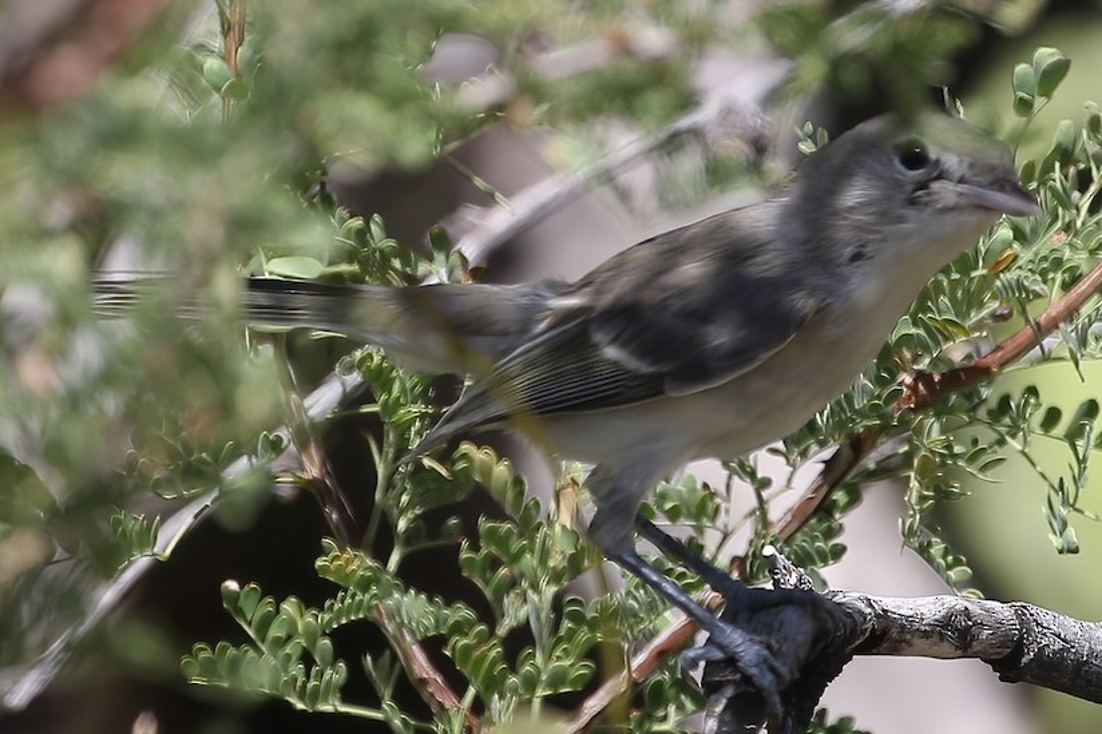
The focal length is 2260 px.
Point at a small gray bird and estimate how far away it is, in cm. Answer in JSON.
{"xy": [688, 326], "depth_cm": 27.3}
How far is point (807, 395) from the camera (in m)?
0.256
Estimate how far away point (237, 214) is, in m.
0.145
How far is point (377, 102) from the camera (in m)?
0.152
